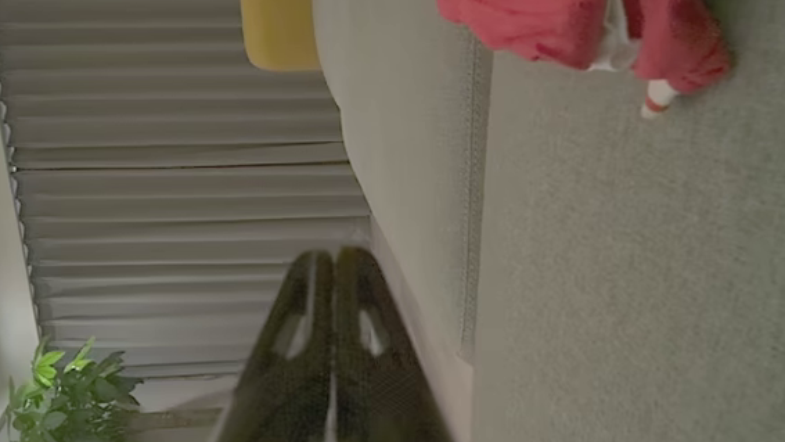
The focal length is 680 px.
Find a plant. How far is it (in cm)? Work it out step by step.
Location: (71, 408)
Edge pixels: (15, 430), (129, 426)
Span in pixels = √((129 - 15)² + (430 - 426)²) = 114 px
Real span ≈ 55.9 cm
Depth = focal length × real span / span in pixels = 680 × 55.9 / 114 = 333.4 cm
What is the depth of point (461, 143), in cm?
59.9
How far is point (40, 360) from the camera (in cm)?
363.3
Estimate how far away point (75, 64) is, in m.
3.638
